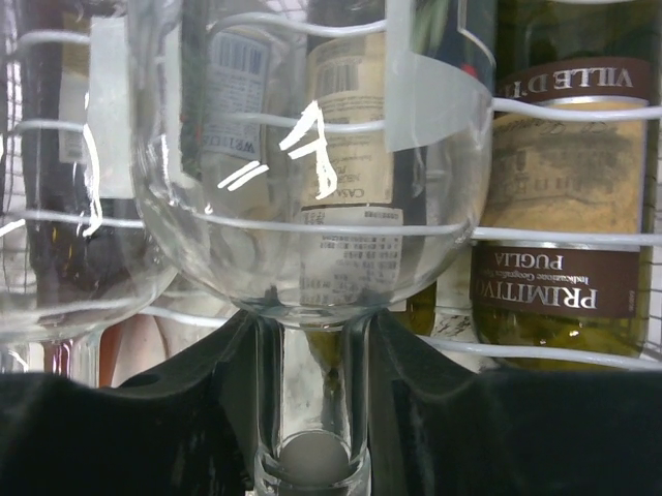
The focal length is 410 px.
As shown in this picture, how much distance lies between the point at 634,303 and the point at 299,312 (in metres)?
0.14

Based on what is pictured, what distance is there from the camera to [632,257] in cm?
15.7

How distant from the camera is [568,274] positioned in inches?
6.22

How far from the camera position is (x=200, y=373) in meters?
0.08

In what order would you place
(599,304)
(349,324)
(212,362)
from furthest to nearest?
(599,304)
(349,324)
(212,362)

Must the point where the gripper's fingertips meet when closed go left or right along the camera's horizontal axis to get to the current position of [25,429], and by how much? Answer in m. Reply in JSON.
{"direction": "left", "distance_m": 0.019}

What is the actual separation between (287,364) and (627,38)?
0.18 m

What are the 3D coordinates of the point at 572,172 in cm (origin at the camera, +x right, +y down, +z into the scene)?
(9.4, -3.1, 15.8)

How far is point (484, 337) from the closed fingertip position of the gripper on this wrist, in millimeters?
95

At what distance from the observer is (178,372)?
80 mm

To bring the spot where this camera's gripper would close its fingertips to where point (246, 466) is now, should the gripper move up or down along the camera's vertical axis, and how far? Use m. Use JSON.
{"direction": "down", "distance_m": 0.029}

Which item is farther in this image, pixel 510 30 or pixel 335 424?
pixel 510 30

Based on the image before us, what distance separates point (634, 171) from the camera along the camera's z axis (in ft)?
0.51

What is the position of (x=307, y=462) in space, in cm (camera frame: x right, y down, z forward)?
(-0.8, 6.2, 11.8)

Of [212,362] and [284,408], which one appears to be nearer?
[212,362]

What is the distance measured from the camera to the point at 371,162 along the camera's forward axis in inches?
3.98

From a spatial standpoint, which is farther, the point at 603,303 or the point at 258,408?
the point at 603,303

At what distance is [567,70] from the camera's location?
0.16 metres

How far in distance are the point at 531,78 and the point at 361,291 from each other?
128mm

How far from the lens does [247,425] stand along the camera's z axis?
0.09m

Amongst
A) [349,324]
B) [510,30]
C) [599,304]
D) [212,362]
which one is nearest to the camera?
[212,362]

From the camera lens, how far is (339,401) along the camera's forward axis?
0.401 ft

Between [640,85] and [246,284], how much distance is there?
16.7 centimetres

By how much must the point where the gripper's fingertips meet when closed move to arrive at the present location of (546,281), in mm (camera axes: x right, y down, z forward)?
(91, -7, 12)

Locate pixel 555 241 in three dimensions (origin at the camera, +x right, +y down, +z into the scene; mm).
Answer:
(88, -4, 160)

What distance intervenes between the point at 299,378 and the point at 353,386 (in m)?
0.02

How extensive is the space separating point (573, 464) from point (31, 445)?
43 millimetres
